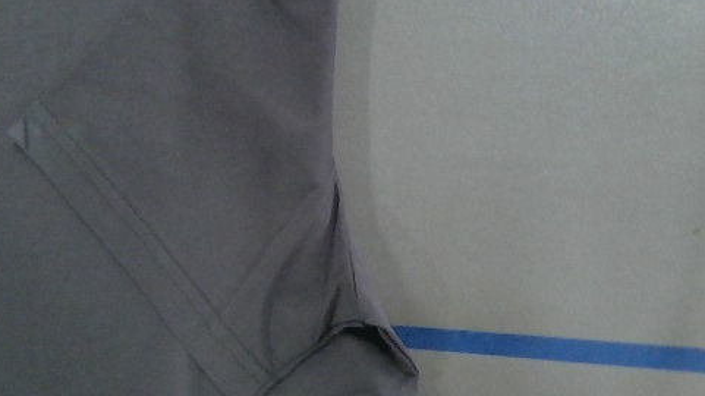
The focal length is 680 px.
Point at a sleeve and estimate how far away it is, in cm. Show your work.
Location: (183, 138)
Endpoints: (33, 162), (329, 111)
Apparent size = sqrt((329 - 33)^2 + (162 - 111)^2) = 300 px
True size: about 14.6 cm
Depth = focal length * true size / apparent size = 680 * 14.6 / 300 = 33.1 cm
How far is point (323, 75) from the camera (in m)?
0.303
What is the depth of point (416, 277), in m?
0.294
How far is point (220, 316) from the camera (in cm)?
30.5
